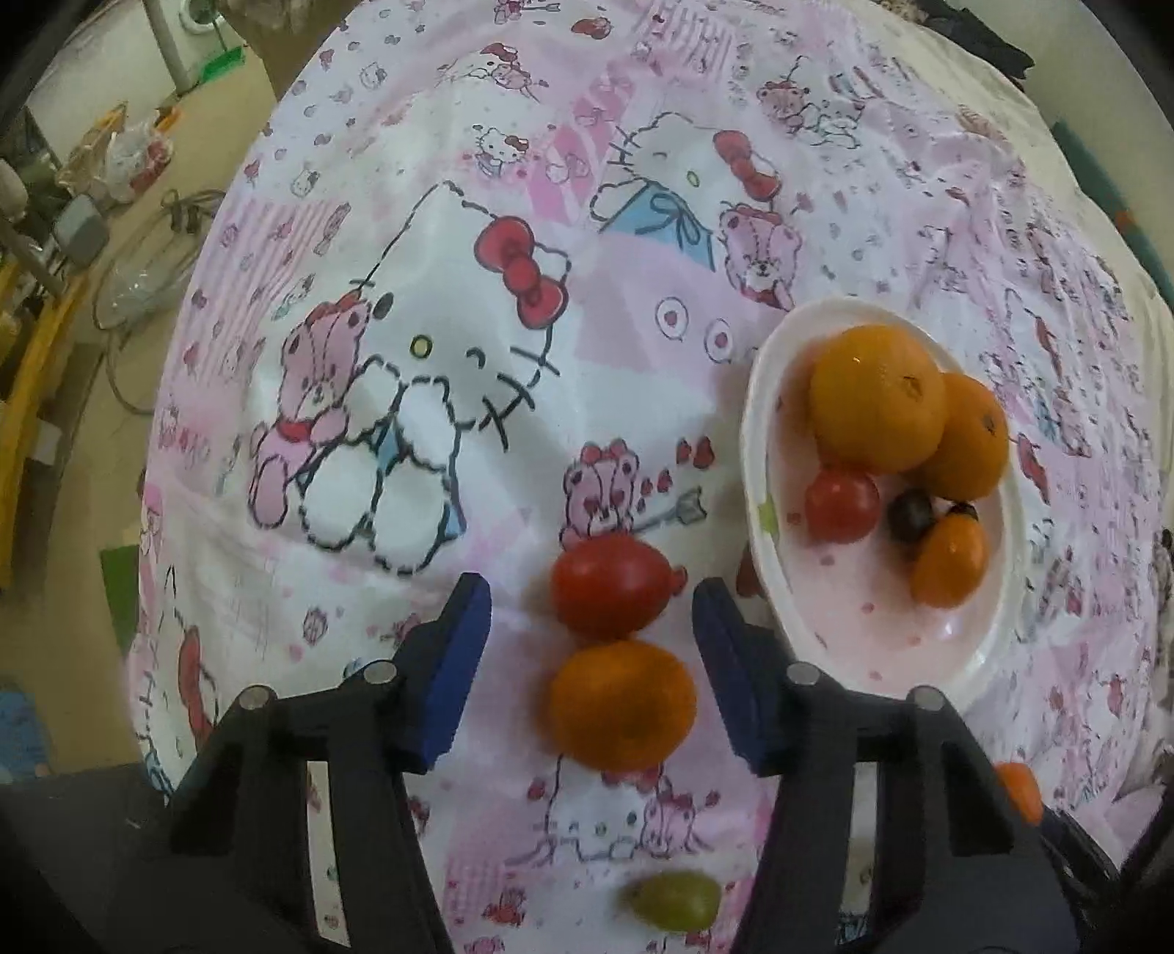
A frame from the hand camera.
I need the width of the dark red tomato at (613, 584). Answer: around 3.6 cm
Which is nearest the camera out of the orange at (621, 704) and the pink Hello Kitty cloth? Answer: the orange
What is the Euclidean distance between the dark red tomato at (613, 584) and the orange at (621, 704)? Answer: around 3.4 cm
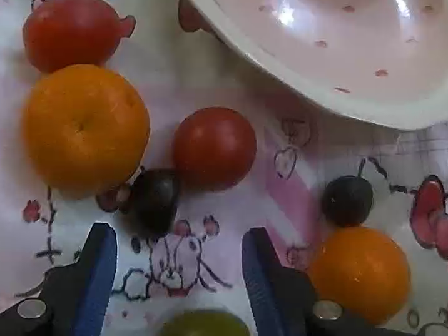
I need the width of the red tomato at (214, 139). Answer: around 3.0 cm
Which is nearest the camera out of the red tomato at (214, 139) and the pink plate? Answer: the red tomato
What is the Euclidean distance between the pink plate at (381, 46) and the red tomato at (214, 139)? Answer: around 12.0 cm
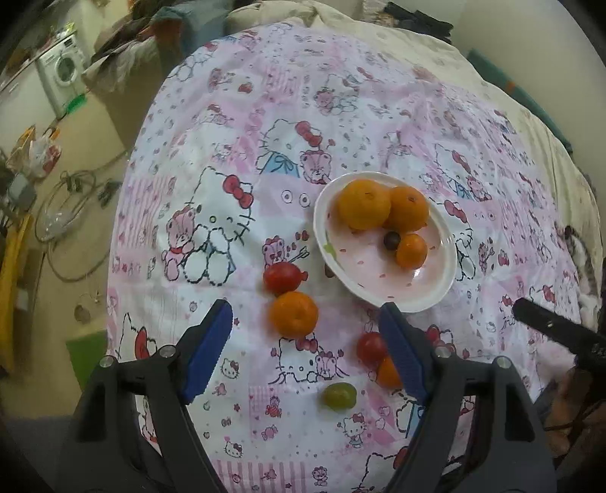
I need the width of the small orange at (364, 202). Answer: around 6.3 cm
Which is nearest the camera out of the red tomato at (283, 278) and the pink plate? Answer: the red tomato
What is the Euclidean distance between the red tomato at (283, 278) and the Hello Kitty cloth at (270, 112)? Answer: around 29.0 cm
